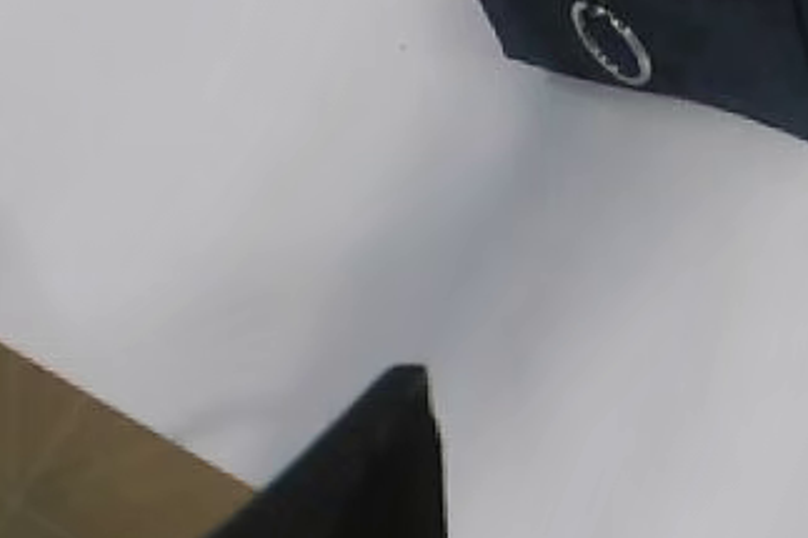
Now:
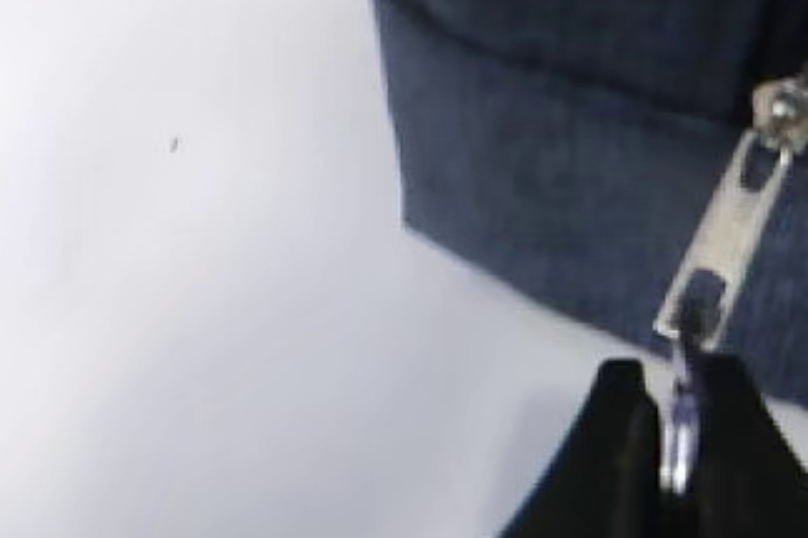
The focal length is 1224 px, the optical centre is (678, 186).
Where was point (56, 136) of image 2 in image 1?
[348, 50]
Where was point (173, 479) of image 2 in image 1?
[424, 188]
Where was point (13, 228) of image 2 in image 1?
[336, 95]
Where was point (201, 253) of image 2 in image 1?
[421, 91]
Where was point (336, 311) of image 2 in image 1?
[485, 105]
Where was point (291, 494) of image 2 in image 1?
[475, 185]
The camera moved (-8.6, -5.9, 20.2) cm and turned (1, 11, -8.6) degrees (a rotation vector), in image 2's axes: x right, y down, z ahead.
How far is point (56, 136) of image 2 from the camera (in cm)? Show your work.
In image 1: (348, 50)
Lens distortion: small
Without the rotation = (348, 50) rotated by (-1, -11, 8.6) degrees = (106, -7)
Shift in y = -7 - 136 = -143 px
Pixels from centre = -7 - 186 = -193 px
Depth = (focal length * move down - pixels from centre * move ahead) / shift = (1224 * (-5.9) - (-193) * 20.2) / (-143) = (-7221.6 - (-3898.6)) / (-143) = -3323 / (-143) = 23.2 cm
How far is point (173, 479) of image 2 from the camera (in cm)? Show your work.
In image 1: (424, 188)
Lens distortion: small
Without the rotation = (424, 188) rotated by (-1, -11, 8.6) degrees = (167, 151)
Shift in y = 151 - 479 = -328 px
Pixels from centre = 151 - 186 = -35 px
Depth = (focal length * move down - pixels from centre * move ahead) / shift = (1224 * (-5.9) - (-35) * 20.2) / (-328) = (-7221.6 - (-707)) / (-328) = -6514.6 / (-328) = 19.9 cm
